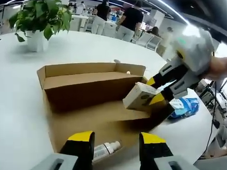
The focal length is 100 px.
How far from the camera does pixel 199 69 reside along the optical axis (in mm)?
130

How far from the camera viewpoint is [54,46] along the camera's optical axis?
0.499m

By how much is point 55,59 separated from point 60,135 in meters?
0.352

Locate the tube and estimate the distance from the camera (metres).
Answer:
(106,150), 0.170 metres

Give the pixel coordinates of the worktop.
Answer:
(2, 91)

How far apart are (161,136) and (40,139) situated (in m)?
0.336

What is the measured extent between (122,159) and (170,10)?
5.443 metres

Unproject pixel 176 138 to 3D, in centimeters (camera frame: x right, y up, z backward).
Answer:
(21.7, -18.7, -26.3)

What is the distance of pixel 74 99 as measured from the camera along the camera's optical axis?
229 millimetres

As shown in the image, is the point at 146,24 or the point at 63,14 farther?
the point at 146,24

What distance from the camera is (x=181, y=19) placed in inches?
127.83

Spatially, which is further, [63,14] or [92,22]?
[92,22]

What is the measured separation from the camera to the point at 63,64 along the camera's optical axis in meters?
0.305

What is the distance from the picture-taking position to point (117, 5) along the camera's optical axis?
4.406 m

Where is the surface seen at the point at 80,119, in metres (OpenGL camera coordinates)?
(-0.083, -0.087, -0.236)

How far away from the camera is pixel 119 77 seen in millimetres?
284

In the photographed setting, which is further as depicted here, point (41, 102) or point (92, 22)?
point (92, 22)

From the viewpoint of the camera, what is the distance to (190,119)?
0.363 meters

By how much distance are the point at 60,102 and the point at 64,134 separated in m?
0.076
